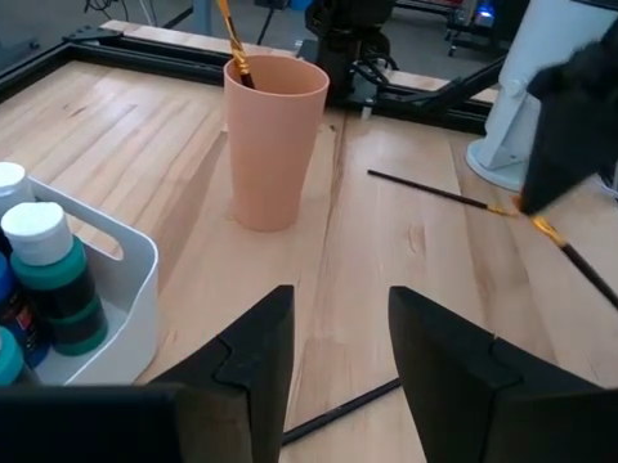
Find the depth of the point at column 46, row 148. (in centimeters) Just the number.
41.9
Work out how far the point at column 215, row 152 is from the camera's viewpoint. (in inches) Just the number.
17.9
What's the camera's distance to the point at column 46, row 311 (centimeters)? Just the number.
22.6
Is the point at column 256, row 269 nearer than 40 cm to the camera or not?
Yes
